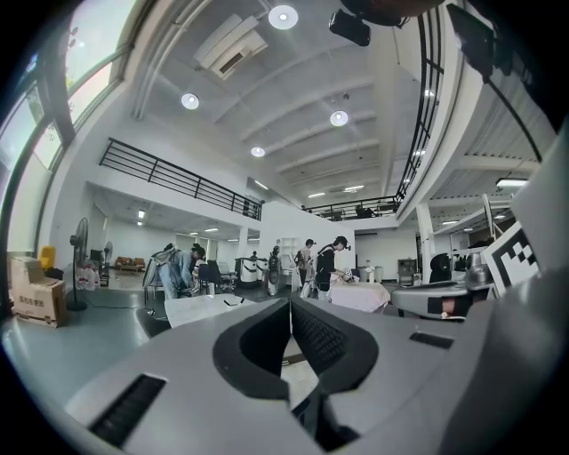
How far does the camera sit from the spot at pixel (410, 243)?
Roughly 468.8 cm from the viewpoint.
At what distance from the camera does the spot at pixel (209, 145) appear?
Looks like 423.9 cm.
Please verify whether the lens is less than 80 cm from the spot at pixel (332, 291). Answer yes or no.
no
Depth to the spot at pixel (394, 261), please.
The camera is 491.3 cm from the spot at pixel (394, 261).
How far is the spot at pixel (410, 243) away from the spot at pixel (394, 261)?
It's about 112.2 cm.
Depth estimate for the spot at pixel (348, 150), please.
About 520.3 cm.
